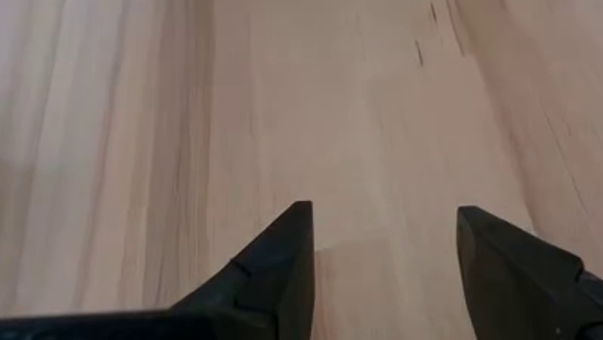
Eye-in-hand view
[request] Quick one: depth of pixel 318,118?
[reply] 19.7 cm.
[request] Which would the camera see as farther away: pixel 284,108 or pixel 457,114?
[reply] Pixel 284,108.
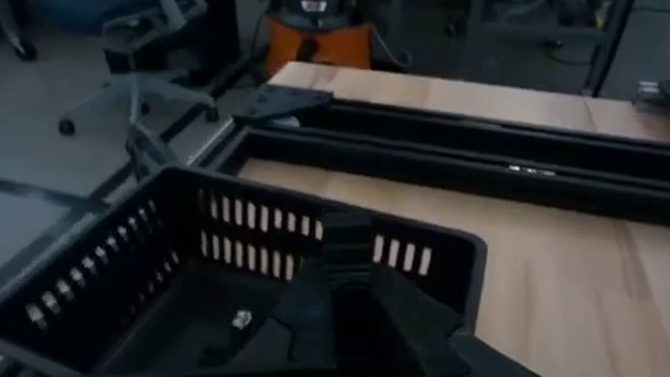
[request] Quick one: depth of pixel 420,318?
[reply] 7.7 cm.
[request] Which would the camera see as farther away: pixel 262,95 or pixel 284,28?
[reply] Pixel 284,28.
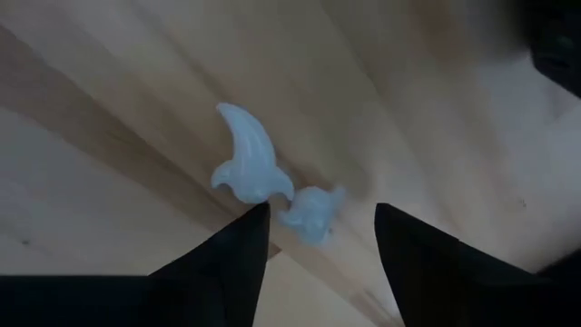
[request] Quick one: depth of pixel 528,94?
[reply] 9.8 cm.
